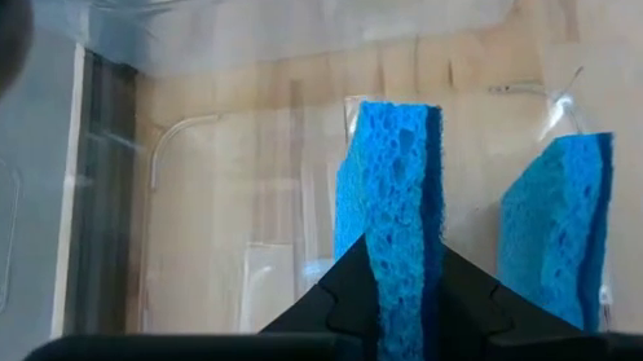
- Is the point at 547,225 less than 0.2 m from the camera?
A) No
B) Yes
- B
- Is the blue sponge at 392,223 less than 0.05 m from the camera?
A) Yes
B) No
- B
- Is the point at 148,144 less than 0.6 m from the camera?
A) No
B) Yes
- B
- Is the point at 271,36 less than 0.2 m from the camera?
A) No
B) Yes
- A
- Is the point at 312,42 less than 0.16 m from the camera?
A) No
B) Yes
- A
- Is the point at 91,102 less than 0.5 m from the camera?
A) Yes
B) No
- A
